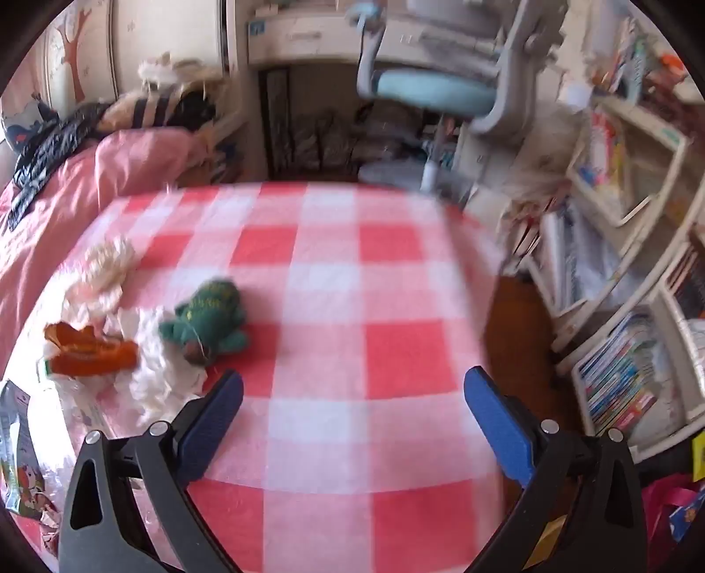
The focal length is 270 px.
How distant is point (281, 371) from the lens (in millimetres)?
158

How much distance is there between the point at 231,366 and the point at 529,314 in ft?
3.02

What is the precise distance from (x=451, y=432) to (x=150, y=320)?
0.20m

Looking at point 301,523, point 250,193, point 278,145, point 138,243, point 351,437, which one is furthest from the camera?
point 278,145

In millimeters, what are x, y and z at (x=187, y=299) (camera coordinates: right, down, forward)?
(-129, 2, 184)

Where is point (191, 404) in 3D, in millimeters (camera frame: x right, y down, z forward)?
(-56, 37, 76)

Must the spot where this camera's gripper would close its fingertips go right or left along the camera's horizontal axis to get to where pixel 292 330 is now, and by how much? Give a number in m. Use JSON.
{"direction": "left", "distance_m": 0.041}

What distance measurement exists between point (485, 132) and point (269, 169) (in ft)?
3.44

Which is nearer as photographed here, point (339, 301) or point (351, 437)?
point (351, 437)

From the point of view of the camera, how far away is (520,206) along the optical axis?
0.67m

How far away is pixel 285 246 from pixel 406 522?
8.84 inches

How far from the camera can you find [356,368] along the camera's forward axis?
165 mm

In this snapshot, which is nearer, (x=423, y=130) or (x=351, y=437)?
(x=351, y=437)

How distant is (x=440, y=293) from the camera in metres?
0.21

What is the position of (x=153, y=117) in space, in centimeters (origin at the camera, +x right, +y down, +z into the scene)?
(-49.2, -44.2, 42.0)

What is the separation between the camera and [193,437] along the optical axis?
6.4cm

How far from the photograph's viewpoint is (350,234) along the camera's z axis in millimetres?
249

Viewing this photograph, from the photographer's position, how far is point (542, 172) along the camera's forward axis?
1.843ft

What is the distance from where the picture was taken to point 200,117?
559 mm

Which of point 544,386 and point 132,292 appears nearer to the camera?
point 132,292

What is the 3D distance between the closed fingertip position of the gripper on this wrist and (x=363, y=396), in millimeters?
33

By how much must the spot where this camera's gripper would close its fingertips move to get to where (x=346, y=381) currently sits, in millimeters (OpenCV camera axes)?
(-5, 15, 29)

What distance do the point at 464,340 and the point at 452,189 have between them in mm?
770

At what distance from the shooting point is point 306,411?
14.4cm

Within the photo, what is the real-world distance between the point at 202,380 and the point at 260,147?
1160 millimetres

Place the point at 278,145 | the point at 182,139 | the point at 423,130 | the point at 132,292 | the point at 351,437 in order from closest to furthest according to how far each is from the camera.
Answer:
the point at 351,437 → the point at 132,292 → the point at 182,139 → the point at 278,145 → the point at 423,130

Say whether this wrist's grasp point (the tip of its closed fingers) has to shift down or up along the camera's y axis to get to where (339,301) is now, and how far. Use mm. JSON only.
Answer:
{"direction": "up", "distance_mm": 33}
